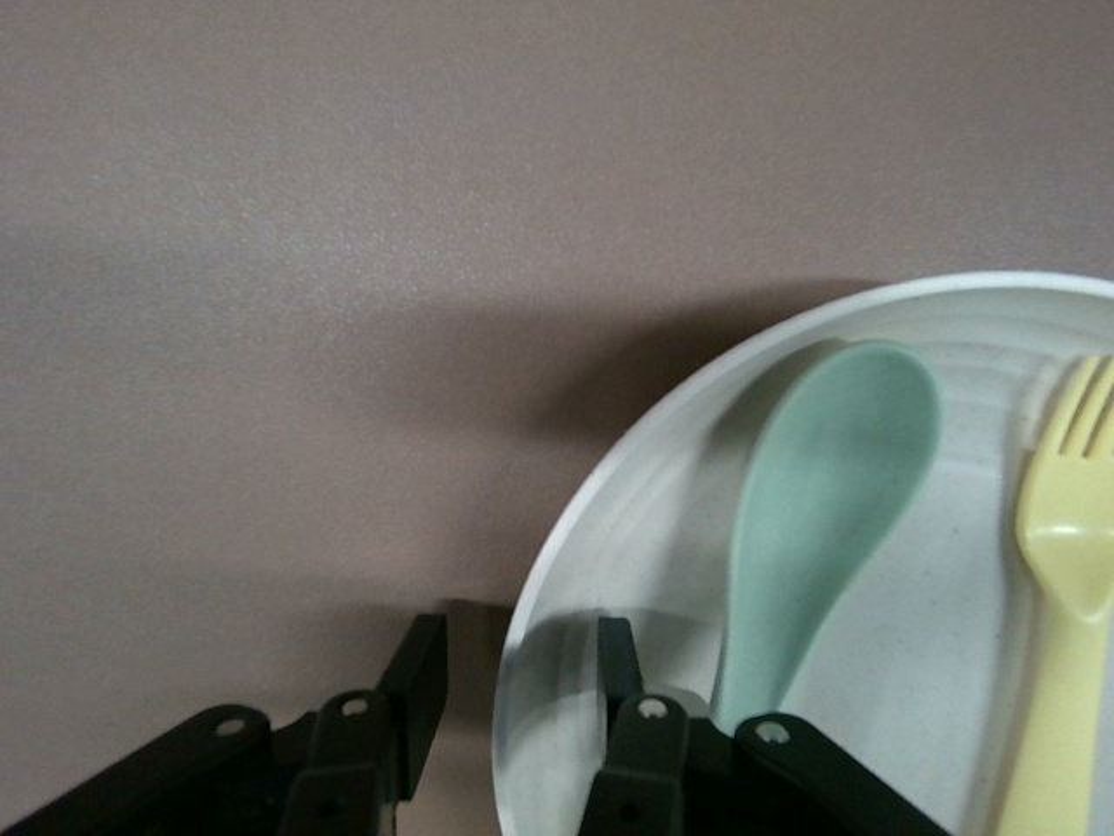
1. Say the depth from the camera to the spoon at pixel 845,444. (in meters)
0.14 m
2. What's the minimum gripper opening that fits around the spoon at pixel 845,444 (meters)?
0.03 m
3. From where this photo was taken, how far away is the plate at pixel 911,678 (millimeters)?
165 mm
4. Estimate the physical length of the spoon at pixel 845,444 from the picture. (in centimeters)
7 cm
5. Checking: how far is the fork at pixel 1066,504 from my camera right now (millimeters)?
153 mm
